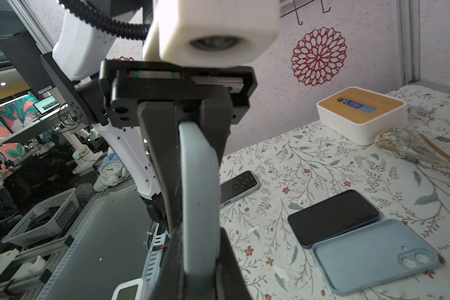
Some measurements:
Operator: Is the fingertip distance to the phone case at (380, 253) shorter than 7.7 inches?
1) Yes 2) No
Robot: 2
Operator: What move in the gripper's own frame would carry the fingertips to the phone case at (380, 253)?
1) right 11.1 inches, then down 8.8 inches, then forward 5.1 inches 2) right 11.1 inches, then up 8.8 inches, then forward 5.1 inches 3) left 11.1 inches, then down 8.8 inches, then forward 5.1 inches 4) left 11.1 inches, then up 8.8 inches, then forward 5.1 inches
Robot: 1
